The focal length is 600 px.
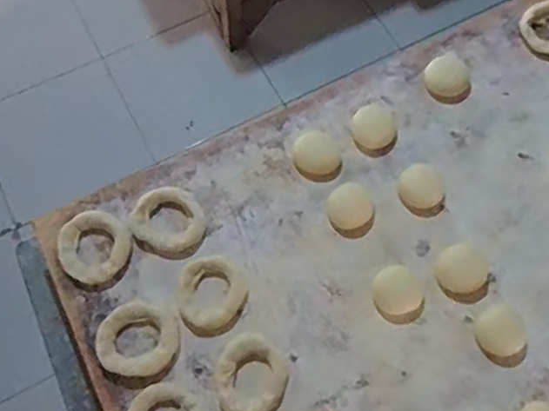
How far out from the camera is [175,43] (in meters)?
1.781

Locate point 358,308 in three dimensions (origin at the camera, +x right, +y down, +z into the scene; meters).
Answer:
(0.075, 0.092, 0.538)

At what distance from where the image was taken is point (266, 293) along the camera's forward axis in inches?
21.33

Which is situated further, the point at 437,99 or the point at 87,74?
the point at 87,74

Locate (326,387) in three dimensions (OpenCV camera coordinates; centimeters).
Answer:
(4.4, 15.4, 51.1)

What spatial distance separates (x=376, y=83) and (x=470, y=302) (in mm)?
239

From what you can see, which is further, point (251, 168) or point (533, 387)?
point (251, 168)

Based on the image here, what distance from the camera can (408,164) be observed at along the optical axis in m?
0.585

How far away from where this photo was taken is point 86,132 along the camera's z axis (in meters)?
1.763

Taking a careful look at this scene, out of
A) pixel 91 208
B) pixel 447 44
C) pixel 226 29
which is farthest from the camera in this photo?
pixel 226 29

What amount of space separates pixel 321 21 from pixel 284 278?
148.1 centimetres

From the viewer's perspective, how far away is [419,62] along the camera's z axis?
2.058ft

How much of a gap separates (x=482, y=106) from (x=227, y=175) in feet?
0.882

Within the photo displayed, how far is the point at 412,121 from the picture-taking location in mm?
601

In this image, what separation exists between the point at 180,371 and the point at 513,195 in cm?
34.9

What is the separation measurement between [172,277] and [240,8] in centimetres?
124.1

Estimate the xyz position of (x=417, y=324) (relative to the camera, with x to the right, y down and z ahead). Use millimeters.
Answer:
(126, 105, 532)

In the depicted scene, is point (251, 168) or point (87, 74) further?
point (87, 74)

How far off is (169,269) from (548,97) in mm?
417

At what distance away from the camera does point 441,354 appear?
52.3 cm

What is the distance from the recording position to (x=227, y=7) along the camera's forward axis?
5.268ft

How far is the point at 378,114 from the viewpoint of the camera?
23.70 inches

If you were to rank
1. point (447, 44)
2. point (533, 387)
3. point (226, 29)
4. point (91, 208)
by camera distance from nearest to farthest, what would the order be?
1. point (533, 387)
2. point (91, 208)
3. point (447, 44)
4. point (226, 29)
